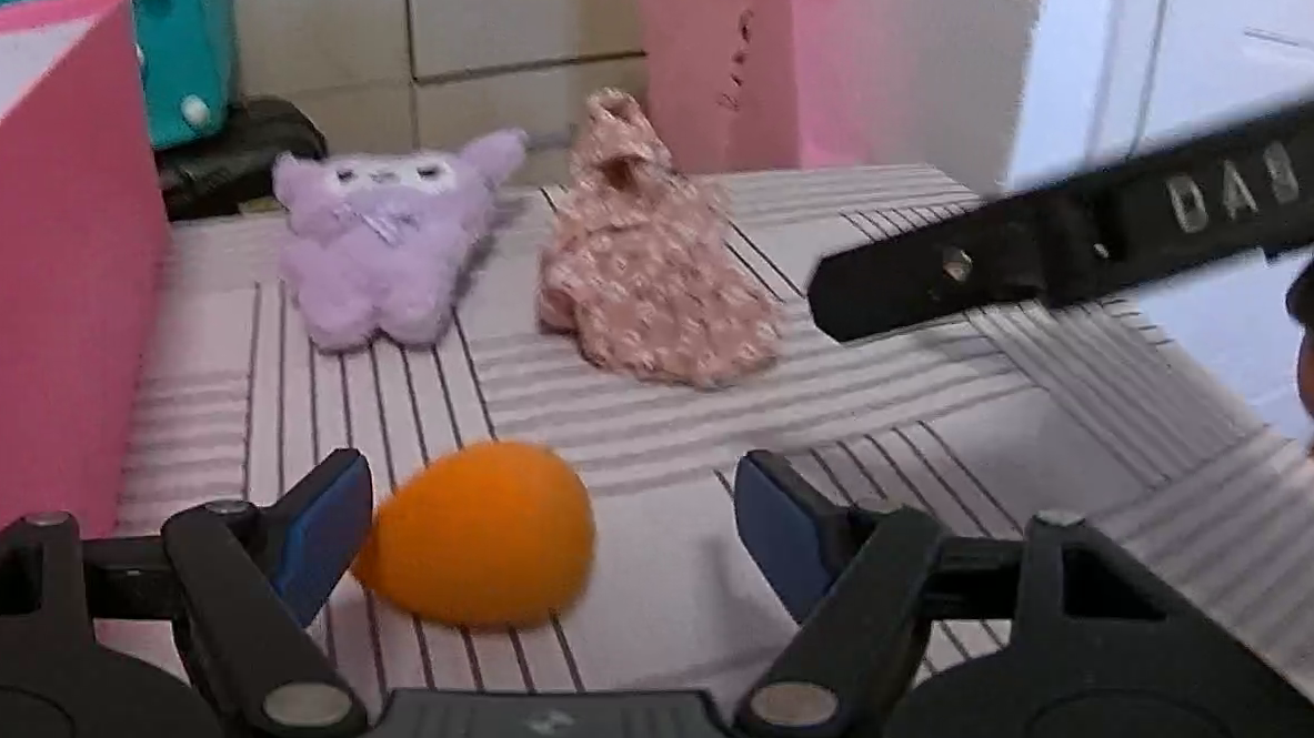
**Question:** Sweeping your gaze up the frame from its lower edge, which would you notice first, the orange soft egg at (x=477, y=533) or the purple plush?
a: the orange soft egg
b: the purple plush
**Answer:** a

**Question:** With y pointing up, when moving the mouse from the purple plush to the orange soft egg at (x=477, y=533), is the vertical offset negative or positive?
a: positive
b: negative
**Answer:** b

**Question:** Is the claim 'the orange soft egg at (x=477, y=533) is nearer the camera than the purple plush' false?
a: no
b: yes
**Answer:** a

